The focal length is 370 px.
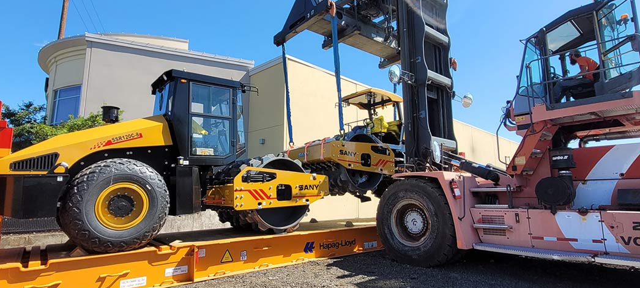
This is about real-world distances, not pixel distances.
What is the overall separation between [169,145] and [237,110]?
1219 mm

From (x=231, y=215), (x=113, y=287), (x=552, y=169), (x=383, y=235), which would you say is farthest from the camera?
(x=231, y=215)

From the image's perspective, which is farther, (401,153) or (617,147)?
(401,153)

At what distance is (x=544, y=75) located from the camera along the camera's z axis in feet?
17.0

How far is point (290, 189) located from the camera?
621 centimetres

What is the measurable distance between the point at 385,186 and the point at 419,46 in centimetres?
302

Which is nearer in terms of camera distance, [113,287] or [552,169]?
[113,287]

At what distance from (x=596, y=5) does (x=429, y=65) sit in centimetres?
291

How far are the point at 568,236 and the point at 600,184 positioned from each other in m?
0.87

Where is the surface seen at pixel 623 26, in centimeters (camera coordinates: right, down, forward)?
(394, -152, 474)

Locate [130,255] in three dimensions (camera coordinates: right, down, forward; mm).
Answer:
(-2193, 1287, 4395)

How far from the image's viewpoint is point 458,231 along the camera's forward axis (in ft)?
17.0

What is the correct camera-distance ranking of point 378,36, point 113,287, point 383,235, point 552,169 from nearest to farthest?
point 113,287 < point 552,169 < point 383,235 < point 378,36

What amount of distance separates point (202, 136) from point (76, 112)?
12339mm

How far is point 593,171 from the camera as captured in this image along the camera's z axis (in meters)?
4.79

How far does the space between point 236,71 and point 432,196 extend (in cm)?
1283

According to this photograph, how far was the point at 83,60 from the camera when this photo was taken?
15.8 metres

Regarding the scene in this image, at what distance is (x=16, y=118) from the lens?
17505 millimetres

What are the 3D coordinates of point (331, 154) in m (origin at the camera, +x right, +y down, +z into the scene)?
(0.23, 0.20, 7.14)

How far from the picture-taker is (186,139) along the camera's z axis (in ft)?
17.9

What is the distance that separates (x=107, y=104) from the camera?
14.6 m

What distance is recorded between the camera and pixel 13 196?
4.05 m
